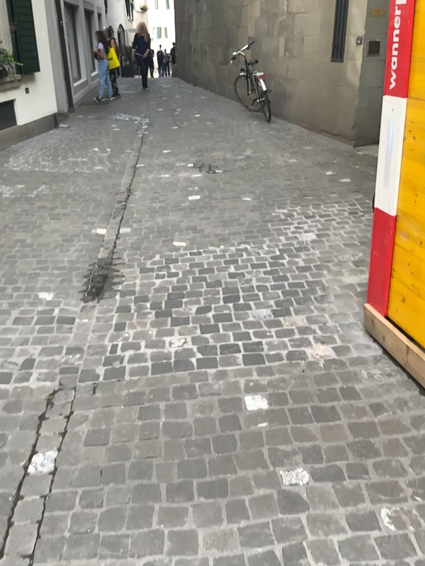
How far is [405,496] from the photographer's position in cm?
190

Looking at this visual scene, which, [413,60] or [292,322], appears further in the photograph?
[292,322]

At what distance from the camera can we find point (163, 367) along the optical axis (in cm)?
266

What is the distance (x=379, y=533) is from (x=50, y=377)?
1.55 meters

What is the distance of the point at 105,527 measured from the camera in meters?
1.85

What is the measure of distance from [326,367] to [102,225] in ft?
8.20

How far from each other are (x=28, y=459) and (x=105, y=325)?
1.01 metres

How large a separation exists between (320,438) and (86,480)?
2.88 ft

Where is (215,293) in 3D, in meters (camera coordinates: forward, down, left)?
(3.31, 0.06, -0.02)

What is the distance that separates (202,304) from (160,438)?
110 centimetres

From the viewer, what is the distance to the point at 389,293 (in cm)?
267

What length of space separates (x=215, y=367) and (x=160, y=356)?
11.4 inches

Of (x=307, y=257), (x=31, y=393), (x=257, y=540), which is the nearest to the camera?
(x=257, y=540)

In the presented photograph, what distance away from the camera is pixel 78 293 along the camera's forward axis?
134 inches

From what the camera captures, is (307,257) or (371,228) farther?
(307,257)

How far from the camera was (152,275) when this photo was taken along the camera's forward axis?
3596 millimetres

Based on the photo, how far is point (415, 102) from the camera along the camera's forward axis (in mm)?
2216

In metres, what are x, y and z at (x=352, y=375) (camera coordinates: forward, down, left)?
(2.52, 0.40, -0.61)

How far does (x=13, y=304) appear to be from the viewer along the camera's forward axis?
10.7 feet

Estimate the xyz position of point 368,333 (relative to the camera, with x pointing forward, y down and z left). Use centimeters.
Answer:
(280, 24, -76)

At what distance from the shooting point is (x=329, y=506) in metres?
1.88

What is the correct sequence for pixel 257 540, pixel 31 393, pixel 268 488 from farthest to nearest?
pixel 31 393
pixel 268 488
pixel 257 540

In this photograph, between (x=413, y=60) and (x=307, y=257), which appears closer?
(x=413, y=60)
